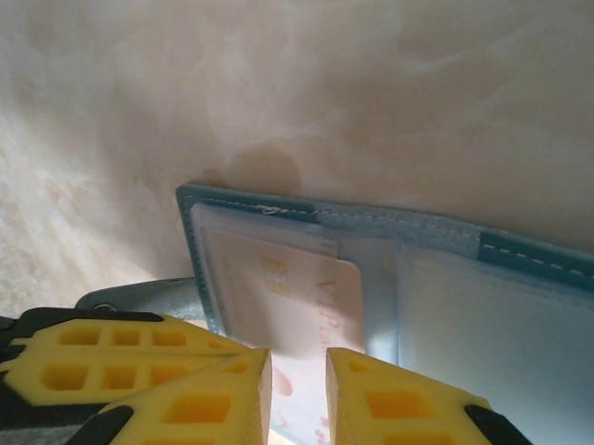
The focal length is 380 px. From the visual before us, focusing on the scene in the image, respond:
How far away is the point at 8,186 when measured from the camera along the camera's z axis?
24.1 centimetres

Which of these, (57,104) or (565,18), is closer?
(565,18)

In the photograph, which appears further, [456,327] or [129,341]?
[129,341]

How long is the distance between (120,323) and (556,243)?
0.12 m

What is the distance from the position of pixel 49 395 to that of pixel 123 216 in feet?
0.33

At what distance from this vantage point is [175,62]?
11.3cm

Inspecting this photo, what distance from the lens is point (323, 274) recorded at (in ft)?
0.33

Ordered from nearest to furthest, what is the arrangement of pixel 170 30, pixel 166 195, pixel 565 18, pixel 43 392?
pixel 565 18, pixel 43 392, pixel 170 30, pixel 166 195

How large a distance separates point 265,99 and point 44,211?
0.623 feet

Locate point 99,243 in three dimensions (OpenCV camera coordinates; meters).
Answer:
(-0.104, 0.011, 0.197)

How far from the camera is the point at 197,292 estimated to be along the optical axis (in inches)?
6.13

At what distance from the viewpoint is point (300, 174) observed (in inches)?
4.09

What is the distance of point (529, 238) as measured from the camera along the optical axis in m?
0.08

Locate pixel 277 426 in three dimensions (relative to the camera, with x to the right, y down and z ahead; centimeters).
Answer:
(-0.8, 8.3, 15.2)

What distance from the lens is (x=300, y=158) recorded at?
0.10 metres

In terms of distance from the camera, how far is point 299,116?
0.316 feet

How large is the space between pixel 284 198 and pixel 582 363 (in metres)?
0.08

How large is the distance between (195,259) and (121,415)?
8.1 cm

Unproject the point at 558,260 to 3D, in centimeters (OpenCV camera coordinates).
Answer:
(5.0, 0.7, 7.2)

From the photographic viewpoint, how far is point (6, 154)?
22.0 centimetres

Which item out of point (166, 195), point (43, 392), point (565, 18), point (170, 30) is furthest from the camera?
point (166, 195)

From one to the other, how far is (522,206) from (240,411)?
0.07 metres

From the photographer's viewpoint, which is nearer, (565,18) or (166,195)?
(565,18)
